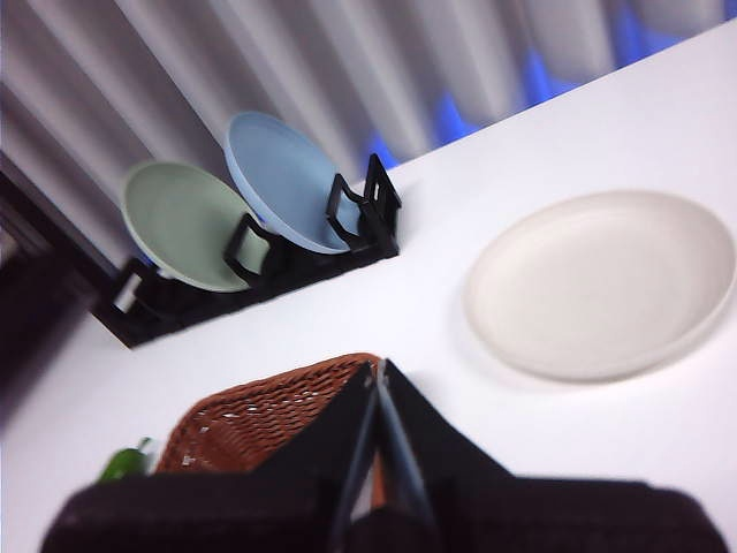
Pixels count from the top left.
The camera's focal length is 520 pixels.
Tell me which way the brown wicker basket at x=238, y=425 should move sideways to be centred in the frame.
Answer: right
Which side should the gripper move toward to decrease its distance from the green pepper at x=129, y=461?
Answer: left
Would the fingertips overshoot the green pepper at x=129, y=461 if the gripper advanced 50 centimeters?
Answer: yes
